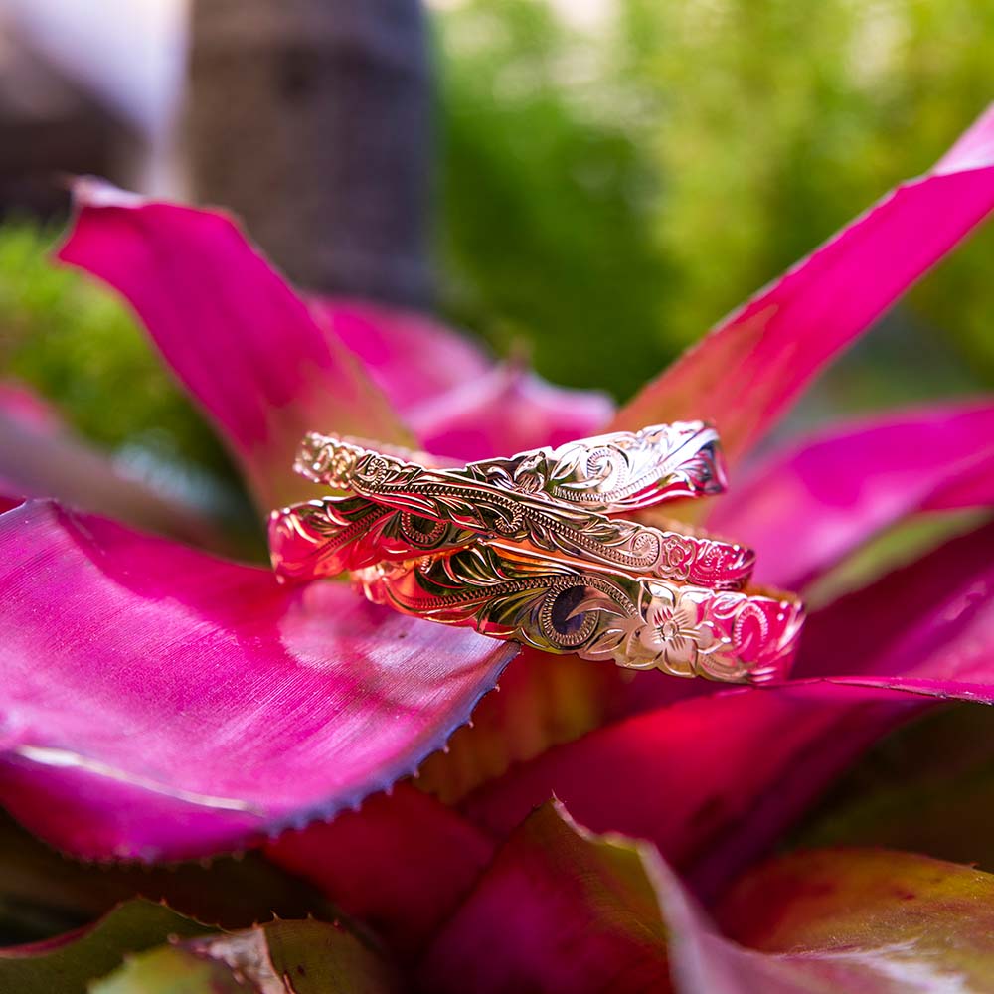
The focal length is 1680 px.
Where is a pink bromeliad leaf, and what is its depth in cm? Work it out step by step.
Location: (229, 332)
Opposite edges: (82, 183), (402, 442)
Apparent size = sqrt((402 - 82)^2 + (442 - 183)^2) = 412 px
Physical size ≈ 6.3 cm
Distance from the camera = focal length * physical size / apparent size = 1680 * 6.3 / 412 = 25.7 cm
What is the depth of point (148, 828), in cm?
17.9
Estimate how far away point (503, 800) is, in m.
0.234
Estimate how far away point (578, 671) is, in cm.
25.1
